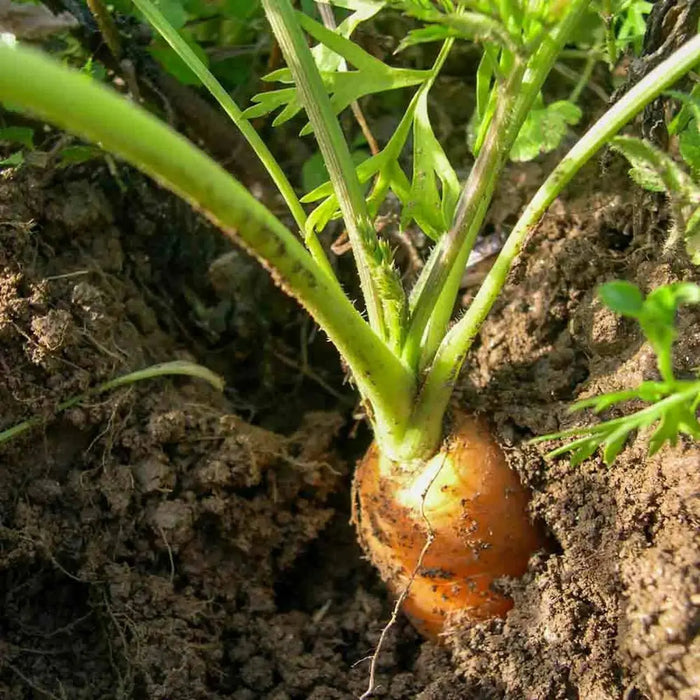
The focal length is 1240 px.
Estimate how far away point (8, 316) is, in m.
0.254
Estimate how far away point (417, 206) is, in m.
0.244
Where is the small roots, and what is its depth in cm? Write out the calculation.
Pixel: (403, 593)
Edge pixels: (365, 699), (445, 455)
Apparent size = √((445 − 365)² + (699 − 455)²) = 257 px
Physical size ≈ 4.9 cm
Distance = focal length × physical size ÷ apparent size = 1240 × 4.9 ÷ 257 = 23.6 cm
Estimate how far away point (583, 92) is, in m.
0.316
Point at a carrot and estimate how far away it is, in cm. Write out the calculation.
Pixel: (451, 522)
Edge pixels: (457, 416), (471, 618)
Apparent size = √((471 − 457)² + (618 − 416)²) = 202 px
Physical size ≈ 4.1 cm
Distance = focal length × physical size ÷ apparent size = 1240 × 4.1 ÷ 202 = 25.2 cm
